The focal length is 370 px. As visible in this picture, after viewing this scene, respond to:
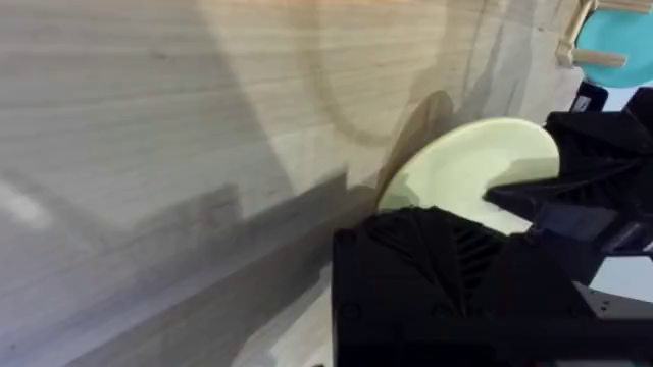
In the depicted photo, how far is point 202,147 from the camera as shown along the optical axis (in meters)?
0.10

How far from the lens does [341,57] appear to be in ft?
0.41

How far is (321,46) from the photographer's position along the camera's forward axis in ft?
0.38

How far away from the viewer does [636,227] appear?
21.0 centimetres

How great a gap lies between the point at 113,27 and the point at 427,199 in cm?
16.5

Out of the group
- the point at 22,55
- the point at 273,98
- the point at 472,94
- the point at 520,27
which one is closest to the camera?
the point at 22,55

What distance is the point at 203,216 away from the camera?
0.10 m

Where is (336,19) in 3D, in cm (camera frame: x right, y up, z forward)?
(0.4, 5.3, 11.7)

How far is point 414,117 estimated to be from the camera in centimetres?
18.7

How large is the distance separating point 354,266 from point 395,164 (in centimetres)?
5.8

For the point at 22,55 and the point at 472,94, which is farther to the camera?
the point at 472,94

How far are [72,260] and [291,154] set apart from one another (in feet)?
0.22

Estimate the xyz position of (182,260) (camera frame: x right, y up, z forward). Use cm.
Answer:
(-4.0, -2.1, 10.5)

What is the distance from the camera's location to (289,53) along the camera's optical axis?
4.19 inches

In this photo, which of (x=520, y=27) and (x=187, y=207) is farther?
(x=520, y=27)

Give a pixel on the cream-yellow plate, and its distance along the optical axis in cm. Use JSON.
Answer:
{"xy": [464, 168], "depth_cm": 19.8}

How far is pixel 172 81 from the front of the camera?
0.269 feet

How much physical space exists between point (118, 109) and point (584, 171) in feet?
0.78
